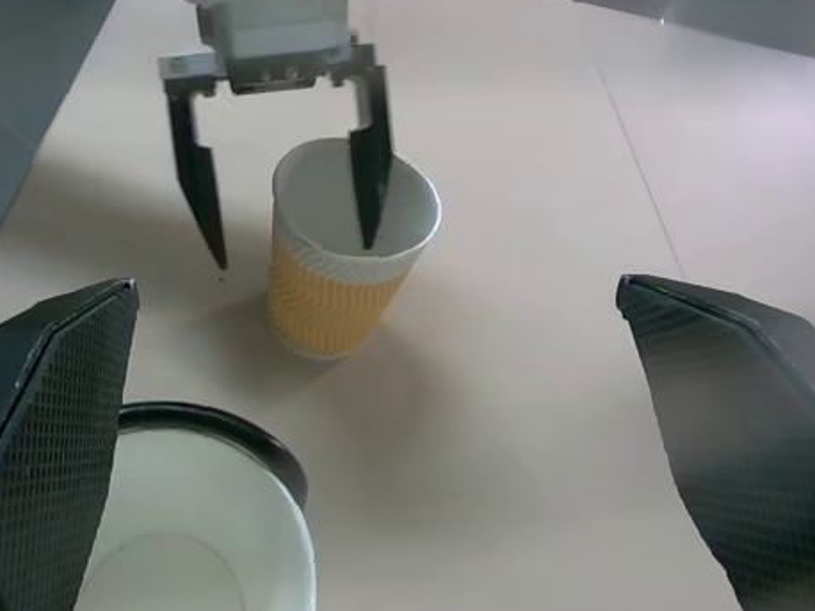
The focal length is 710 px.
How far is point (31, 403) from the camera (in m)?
0.067
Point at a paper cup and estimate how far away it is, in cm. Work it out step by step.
Location: (331, 287)
Opposite edges: (272, 246), (418, 254)
Apparent span = √((418 - 272)² + (254 - 246)²) = 146 px
Actual span ≈ 6.0 cm
Depth = focal length · actual span / apparent span = 710 · 6.0 / 146 = 29.2 cm
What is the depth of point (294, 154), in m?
0.295
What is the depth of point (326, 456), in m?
0.301
